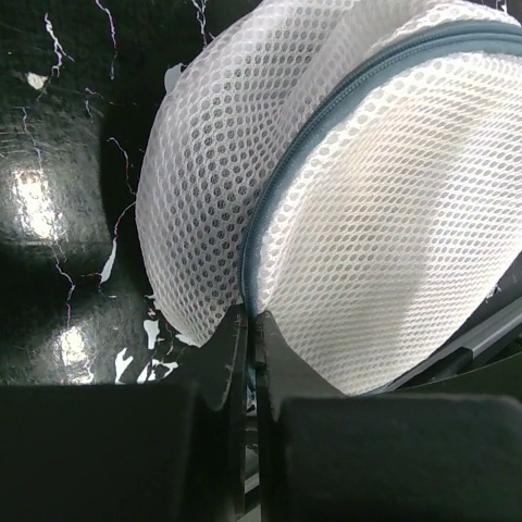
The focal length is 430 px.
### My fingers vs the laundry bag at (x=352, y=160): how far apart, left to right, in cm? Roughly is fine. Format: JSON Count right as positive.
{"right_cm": 3}

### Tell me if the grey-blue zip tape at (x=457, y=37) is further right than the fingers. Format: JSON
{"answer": true}

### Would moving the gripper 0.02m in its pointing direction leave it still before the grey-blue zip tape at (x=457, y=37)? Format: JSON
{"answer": true}

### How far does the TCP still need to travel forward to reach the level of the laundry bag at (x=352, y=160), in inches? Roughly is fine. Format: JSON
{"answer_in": 1}

